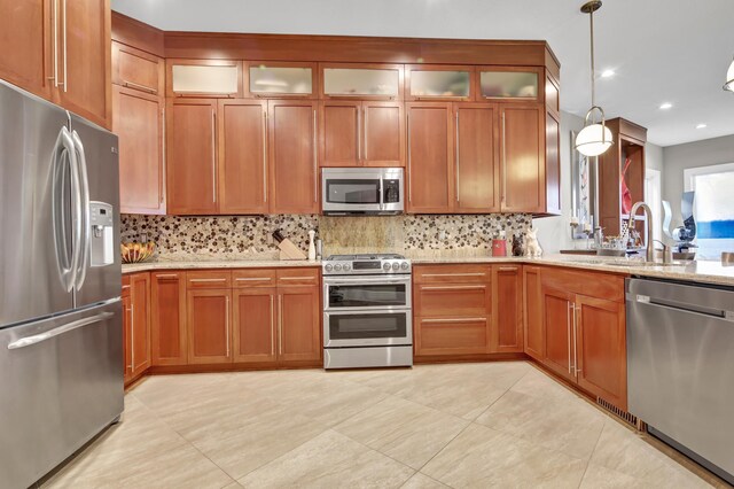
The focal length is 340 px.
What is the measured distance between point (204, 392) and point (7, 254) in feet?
5.20

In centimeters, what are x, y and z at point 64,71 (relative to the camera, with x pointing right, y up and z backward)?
(-152, 87, -172)

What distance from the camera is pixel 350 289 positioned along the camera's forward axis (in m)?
2.96

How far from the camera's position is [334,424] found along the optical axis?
80.9 inches

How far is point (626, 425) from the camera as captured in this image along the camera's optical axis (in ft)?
6.53

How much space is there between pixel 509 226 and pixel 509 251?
0.29 meters

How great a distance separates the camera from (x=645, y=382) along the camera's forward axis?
1.84 metres

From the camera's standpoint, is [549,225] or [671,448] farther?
[549,225]

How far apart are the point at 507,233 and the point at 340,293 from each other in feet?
6.64

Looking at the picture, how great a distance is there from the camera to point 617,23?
115 inches

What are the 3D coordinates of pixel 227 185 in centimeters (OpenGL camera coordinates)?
(-130, 55, -319)

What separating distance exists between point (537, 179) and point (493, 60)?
1.24m

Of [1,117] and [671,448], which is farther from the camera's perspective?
[671,448]

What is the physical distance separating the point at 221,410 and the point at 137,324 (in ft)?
3.36

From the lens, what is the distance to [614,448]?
1.78 metres

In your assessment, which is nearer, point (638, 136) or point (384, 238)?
point (384, 238)

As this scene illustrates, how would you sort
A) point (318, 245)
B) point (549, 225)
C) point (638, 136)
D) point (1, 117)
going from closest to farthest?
1. point (1, 117)
2. point (318, 245)
3. point (549, 225)
4. point (638, 136)

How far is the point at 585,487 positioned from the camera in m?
1.50

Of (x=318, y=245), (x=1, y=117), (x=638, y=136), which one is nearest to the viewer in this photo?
(x=1, y=117)

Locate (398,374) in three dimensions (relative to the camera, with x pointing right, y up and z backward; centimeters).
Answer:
(26, -107, -283)

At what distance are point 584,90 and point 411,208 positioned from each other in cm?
282

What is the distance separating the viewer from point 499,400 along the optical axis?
2336 mm

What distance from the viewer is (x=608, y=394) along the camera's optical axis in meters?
2.08
